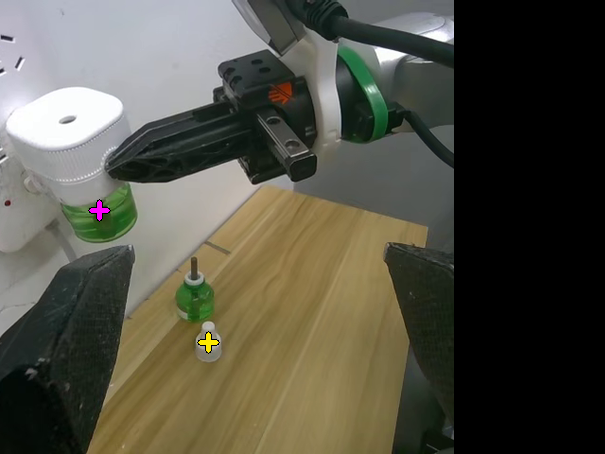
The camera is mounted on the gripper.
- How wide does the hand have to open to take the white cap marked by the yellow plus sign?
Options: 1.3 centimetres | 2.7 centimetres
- 2.7 centimetres
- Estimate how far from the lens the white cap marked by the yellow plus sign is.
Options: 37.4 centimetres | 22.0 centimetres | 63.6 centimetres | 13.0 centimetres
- 37.4 centimetres
